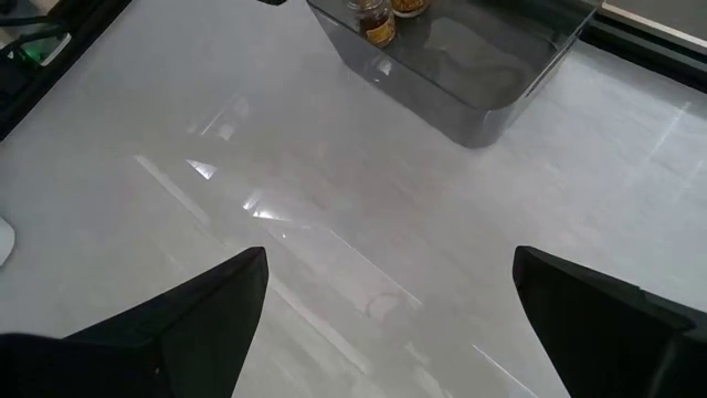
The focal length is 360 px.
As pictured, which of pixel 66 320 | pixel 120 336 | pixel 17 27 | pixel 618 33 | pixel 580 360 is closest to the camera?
pixel 120 336

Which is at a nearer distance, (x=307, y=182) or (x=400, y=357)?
(x=400, y=357)

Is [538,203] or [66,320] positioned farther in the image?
[66,320]

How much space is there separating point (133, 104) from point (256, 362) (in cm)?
32.4

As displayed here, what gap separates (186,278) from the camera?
33.2 centimetres

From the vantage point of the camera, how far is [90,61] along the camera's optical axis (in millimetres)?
453

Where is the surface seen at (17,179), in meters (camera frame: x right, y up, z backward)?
(-0.405, 0.025, -0.422)

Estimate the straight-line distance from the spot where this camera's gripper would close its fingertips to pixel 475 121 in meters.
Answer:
0.165

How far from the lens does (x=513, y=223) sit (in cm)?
28.1

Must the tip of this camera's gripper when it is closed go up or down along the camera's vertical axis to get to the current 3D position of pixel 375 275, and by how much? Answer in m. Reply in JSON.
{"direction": "down", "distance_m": 0.043}

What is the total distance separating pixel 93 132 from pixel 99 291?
189 millimetres

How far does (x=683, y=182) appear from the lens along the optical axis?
262 millimetres

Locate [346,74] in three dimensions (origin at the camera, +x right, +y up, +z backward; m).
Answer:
(-0.012, 0.124, -0.355)

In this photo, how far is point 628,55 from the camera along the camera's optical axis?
0.294 m

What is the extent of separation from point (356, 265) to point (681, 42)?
311 mm

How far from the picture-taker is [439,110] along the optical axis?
10.62 inches

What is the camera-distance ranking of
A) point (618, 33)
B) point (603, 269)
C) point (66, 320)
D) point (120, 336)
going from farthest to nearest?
point (66, 320) → point (618, 33) → point (603, 269) → point (120, 336)

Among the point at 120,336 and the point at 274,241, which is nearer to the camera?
the point at 120,336

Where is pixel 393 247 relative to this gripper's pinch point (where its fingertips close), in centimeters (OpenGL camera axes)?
(1.8, -2.0, -18.8)

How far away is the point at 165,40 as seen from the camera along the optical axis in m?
0.432

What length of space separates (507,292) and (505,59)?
20.2 cm

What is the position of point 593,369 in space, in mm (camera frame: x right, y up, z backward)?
(50, -36, -75)

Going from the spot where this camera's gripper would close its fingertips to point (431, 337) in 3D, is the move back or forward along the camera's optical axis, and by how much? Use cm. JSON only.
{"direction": "forward", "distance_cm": 16.3}

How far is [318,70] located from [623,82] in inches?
10.62

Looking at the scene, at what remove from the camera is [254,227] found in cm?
33.1

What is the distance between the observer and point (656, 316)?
0.207ft

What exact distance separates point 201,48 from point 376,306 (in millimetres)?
349
